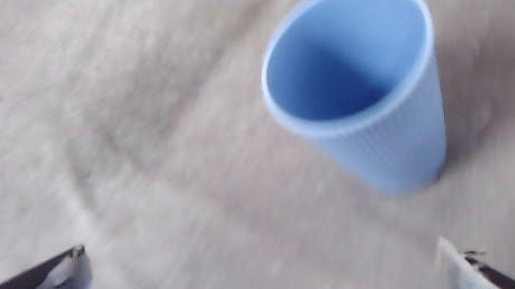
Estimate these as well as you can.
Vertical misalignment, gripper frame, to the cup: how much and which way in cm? The cup is 1.0 centimetres up.
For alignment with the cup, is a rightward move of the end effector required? yes
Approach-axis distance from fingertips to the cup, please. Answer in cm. Something like 18.0 centimetres.
